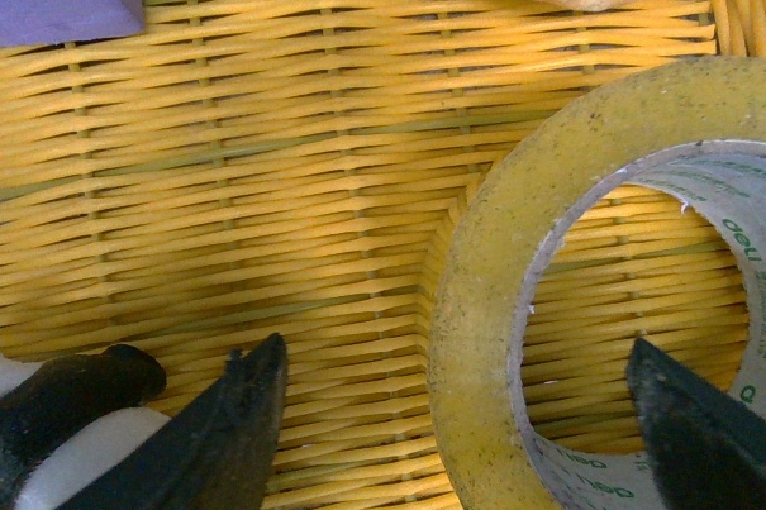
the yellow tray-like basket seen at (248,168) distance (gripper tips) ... 7.6 centimeters
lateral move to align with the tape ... right by 4.4 centimeters
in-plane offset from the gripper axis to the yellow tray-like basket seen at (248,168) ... left by 5.2 centimeters; up by 2.1 centimeters
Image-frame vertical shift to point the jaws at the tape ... up
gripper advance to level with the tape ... 1.1 centimeters
